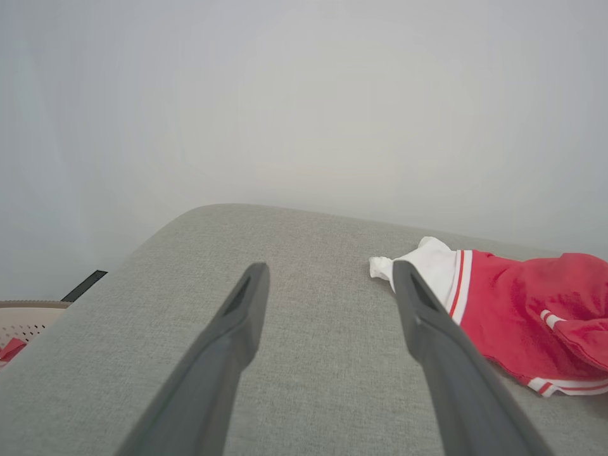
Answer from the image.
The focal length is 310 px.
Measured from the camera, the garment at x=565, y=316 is 26 centimeters away.
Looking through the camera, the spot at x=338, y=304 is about 31 centimeters away.
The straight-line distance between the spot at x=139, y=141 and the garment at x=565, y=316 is 72 centimeters.
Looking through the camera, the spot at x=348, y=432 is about 22 centimeters away.
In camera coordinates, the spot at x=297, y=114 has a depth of 55 centimeters.
